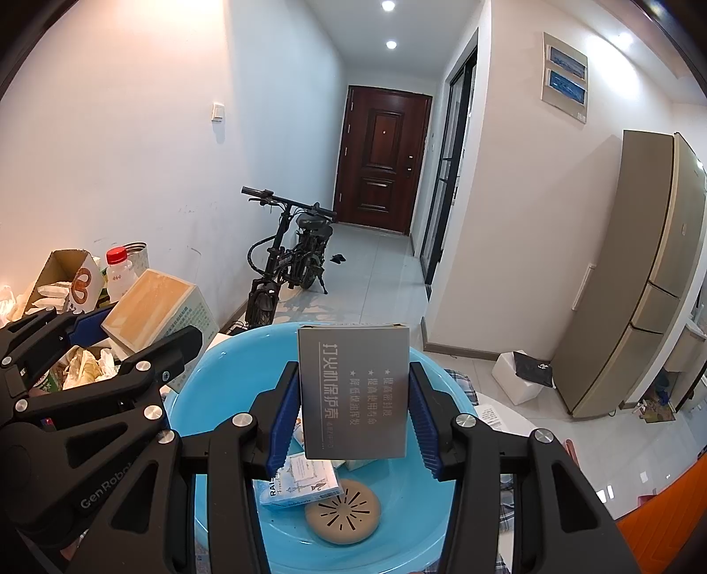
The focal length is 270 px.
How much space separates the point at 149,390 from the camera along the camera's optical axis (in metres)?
0.078

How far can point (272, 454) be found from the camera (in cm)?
6.6

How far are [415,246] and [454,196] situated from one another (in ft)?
4.394

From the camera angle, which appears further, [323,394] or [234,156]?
[234,156]

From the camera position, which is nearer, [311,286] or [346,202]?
[311,286]

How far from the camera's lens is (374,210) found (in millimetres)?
3758

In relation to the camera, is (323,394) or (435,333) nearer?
(323,394)

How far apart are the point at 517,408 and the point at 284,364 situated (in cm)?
147.0

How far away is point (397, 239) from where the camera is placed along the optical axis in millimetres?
3672

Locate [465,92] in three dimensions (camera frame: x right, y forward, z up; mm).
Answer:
(927, 1620, 1709)

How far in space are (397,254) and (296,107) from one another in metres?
1.985

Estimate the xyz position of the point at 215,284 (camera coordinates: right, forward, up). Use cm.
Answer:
(-75.4, 134.6, 7.7)

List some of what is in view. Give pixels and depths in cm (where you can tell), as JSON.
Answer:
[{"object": "blue basin", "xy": [398, 521], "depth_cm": 20.2}, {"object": "bicycle", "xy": [287, 261]}, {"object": "tan round slotted disc", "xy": [343, 510], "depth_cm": 21.5}]

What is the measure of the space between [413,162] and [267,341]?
3.714 metres

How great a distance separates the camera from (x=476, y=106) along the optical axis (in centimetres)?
105.5

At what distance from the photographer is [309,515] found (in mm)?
206

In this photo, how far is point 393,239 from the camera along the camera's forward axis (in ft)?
11.989

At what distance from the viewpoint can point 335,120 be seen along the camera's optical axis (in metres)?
2.820
